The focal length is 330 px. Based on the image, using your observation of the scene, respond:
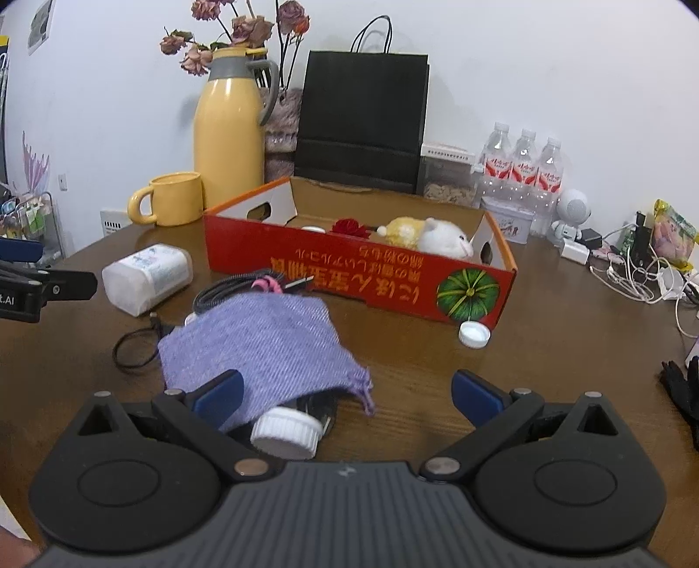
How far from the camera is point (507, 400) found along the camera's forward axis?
0.303ft

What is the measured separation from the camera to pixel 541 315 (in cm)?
34.3

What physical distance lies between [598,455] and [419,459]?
15.1 centimetres

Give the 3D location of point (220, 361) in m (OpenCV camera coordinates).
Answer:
(-0.076, 0.041, 0.181)

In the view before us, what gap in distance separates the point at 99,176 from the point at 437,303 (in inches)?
53.18

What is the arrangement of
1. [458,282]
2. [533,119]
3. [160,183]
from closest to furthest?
[458,282] → [160,183] → [533,119]

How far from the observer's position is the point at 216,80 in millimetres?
456

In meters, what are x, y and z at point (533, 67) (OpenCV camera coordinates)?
(0.399, -0.487, 0.493)

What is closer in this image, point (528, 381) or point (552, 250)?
point (528, 381)

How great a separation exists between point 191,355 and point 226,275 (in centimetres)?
18.3

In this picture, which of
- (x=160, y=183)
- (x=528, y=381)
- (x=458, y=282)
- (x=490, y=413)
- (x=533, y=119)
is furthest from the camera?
(x=533, y=119)

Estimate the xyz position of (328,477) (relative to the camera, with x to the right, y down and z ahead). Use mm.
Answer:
(-4, 34, 53)

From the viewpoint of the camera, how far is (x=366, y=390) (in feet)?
0.68

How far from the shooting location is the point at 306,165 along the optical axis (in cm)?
64.6

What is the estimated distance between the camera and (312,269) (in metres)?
0.32

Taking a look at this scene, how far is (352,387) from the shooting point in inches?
7.78

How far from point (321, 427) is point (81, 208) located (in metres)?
1.57

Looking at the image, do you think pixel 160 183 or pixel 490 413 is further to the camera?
pixel 160 183

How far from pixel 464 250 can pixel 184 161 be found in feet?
2.86

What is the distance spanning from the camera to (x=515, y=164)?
0.57 meters

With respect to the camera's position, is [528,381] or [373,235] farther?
[373,235]

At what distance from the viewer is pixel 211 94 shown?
461 millimetres

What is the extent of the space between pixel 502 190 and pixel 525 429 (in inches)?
25.60
